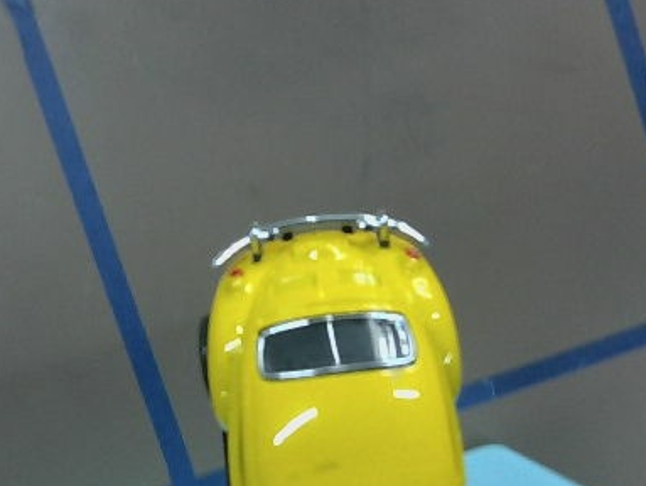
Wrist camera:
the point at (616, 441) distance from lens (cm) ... 34.5
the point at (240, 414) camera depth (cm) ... 13.6
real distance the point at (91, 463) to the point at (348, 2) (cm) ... 22.2
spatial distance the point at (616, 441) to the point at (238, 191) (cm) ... 19.6
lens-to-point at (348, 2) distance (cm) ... 33.0
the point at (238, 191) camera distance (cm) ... 32.8
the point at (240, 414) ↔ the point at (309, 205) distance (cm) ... 20.0
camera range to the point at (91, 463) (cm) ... 32.7
